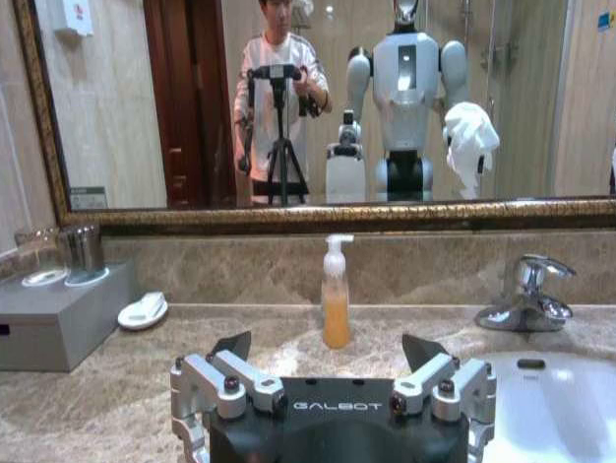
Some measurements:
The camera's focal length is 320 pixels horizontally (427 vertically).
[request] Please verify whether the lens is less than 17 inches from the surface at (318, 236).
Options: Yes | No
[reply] No
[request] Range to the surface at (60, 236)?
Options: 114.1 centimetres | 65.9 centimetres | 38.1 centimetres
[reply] 65.9 centimetres
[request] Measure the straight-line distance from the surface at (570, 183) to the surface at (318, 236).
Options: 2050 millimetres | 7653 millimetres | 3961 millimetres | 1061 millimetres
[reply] 2050 millimetres
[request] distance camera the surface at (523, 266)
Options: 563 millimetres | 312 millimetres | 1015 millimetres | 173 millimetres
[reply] 563 millimetres
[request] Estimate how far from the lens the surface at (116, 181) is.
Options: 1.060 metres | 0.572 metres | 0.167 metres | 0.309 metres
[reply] 1.060 metres
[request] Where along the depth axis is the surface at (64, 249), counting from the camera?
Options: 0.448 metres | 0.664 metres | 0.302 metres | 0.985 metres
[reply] 0.664 metres
